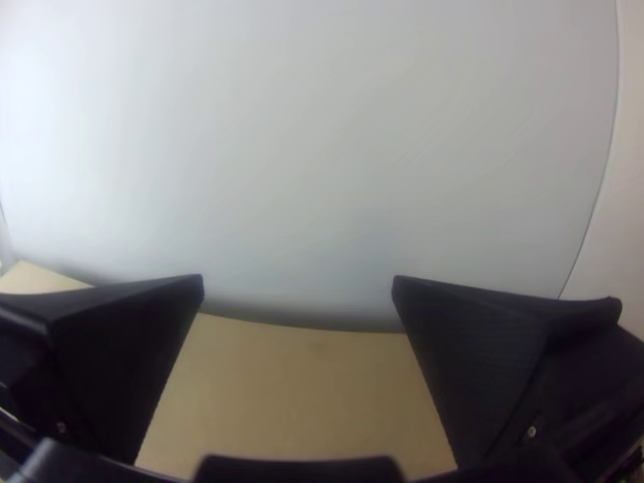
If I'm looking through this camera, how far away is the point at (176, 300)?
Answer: It's 8 cm away.
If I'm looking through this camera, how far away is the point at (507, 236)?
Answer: It's 54 cm away.
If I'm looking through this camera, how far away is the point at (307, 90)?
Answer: It's 44 cm away.
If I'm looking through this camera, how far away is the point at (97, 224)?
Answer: It's 63 cm away.
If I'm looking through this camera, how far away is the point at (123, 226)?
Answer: It's 62 cm away.
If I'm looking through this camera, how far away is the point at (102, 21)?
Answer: It's 37 cm away.
